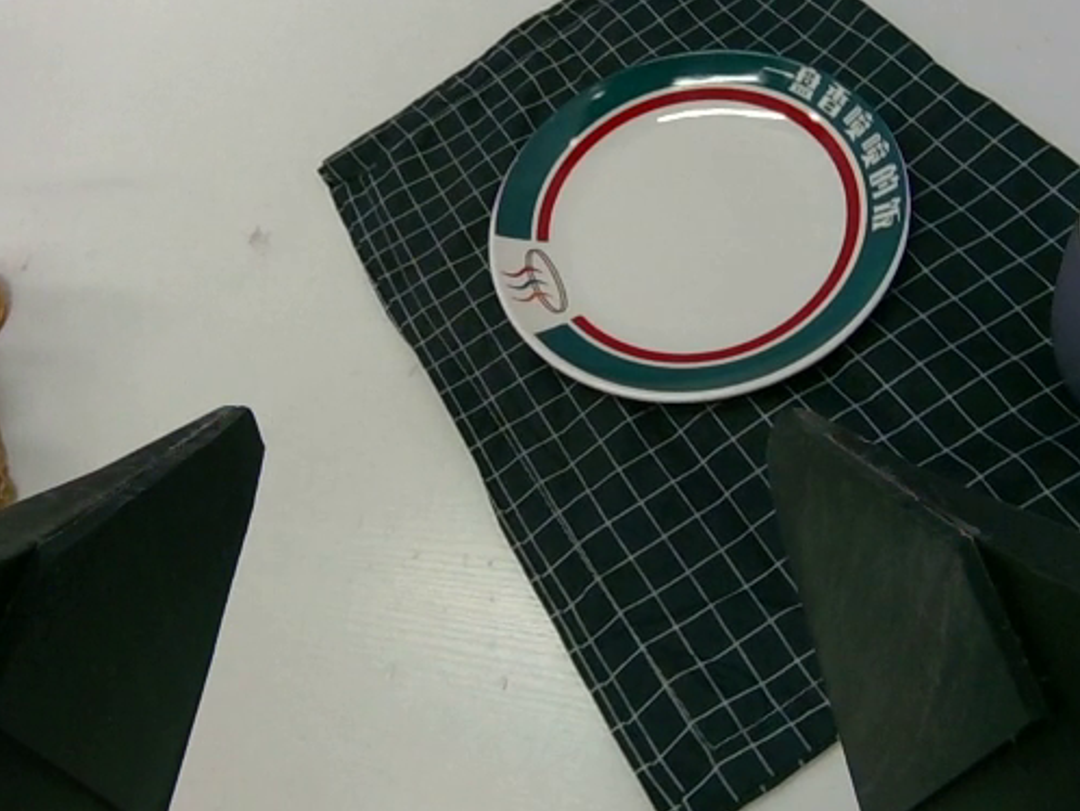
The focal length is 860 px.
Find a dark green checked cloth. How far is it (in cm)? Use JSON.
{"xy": [634, 508], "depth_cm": 36.7}
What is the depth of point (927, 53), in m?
0.435
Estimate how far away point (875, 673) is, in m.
0.105
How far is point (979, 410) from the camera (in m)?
0.342
